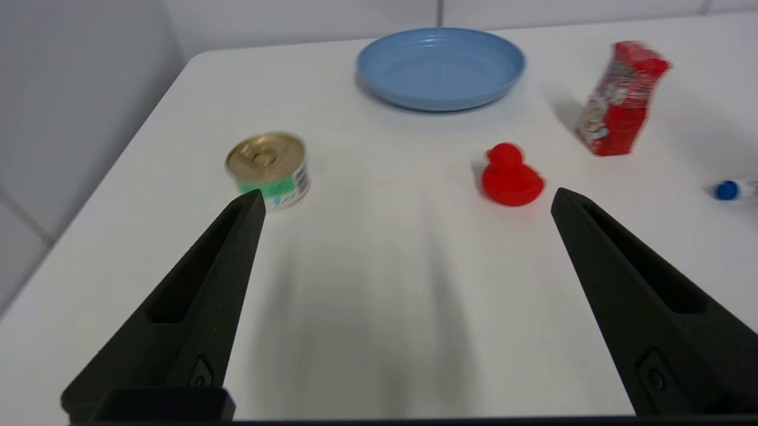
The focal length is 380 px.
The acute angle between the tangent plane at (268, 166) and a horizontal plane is 1 degree.
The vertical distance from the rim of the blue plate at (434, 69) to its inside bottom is 2.1 cm.
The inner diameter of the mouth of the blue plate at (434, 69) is 18.3 cm.
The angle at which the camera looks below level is 45 degrees.
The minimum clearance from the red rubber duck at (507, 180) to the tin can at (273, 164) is 14.3 cm.
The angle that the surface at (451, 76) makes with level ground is 1 degree.
